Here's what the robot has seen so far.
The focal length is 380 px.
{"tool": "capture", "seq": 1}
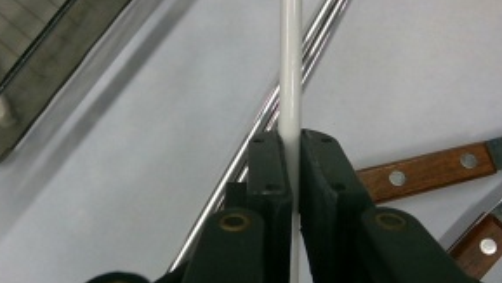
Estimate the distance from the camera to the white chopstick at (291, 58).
The camera's distance to the white chopstick at (291, 58) comes out to 10.0 centimetres.

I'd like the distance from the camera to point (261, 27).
In this image, the depth of point (261, 27) is roughly 17.0 centimetres.

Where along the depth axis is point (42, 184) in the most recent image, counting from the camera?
Seen from the camera, point (42, 184) in the most recent image lies at a depth of 17.6 centimetres.

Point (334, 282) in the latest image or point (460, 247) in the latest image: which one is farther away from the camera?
Measured from the camera, the farther of point (334, 282) in the latest image and point (460, 247) in the latest image is point (460, 247) in the latest image.

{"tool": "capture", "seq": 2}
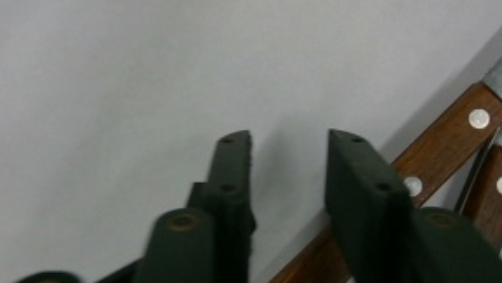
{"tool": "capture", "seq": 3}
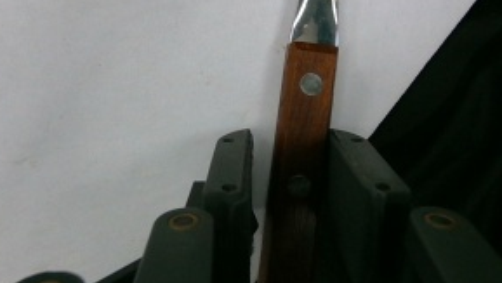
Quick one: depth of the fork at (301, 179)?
The depth of the fork at (301, 179) is 9.2 centimetres.

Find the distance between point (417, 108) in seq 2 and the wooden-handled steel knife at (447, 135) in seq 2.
Going straight from point (417, 108) in seq 2 to the wooden-handled steel knife at (447, 135) in seq 2 covers 1.2 centimetres.

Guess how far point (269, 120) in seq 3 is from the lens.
Point (269, 120) in seq 3 is at a depth of 10.6 centimetres.

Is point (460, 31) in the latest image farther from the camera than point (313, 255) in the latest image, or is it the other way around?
Checking point (460, 31) in the latest image against point (313, 255) in the latest image, the farther from the camera turns out to be point (460, 31) in the latest image.

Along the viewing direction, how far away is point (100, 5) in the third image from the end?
In camera coordinates, point (100, 5) in the third image from the end has a depth of 16.3 centimetres.

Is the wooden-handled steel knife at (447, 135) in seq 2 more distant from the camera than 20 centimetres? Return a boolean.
false

